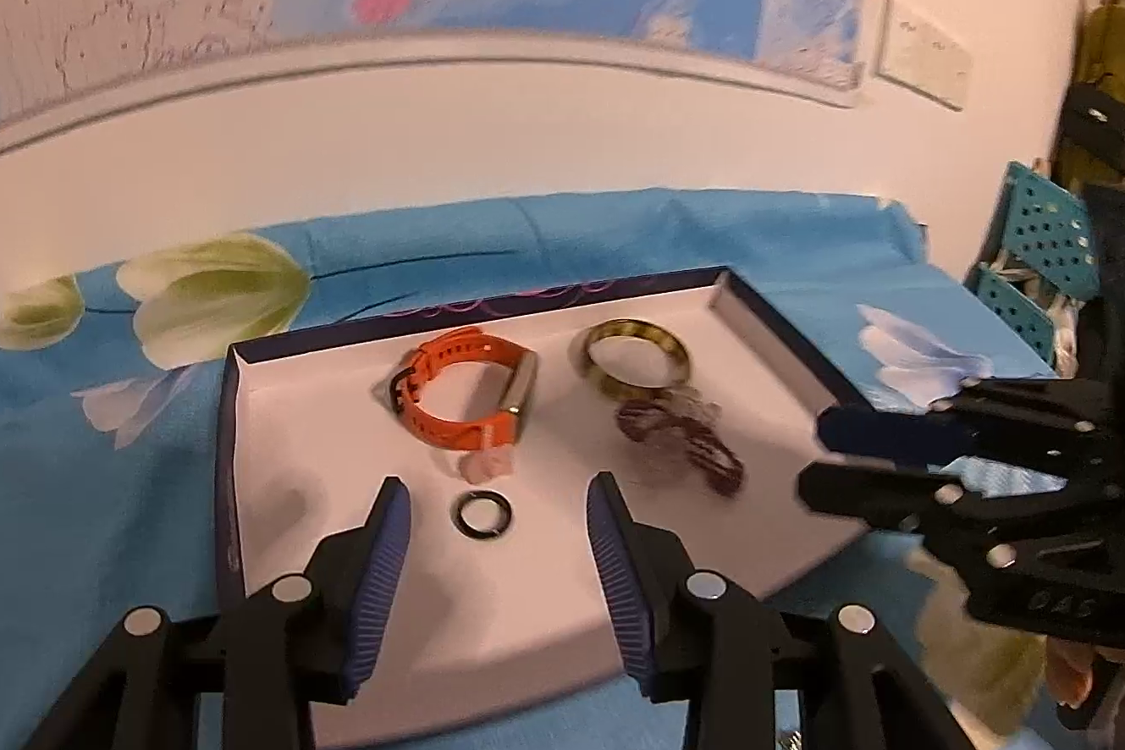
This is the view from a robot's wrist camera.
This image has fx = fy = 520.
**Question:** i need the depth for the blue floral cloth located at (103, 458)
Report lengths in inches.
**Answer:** 7.9 in.

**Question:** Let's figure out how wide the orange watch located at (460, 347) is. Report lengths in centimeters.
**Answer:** 6.2 cm.

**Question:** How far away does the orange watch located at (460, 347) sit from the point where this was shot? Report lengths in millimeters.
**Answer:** 263 mm.

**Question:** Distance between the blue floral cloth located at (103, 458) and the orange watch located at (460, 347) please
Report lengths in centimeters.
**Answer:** 19.6 cm.

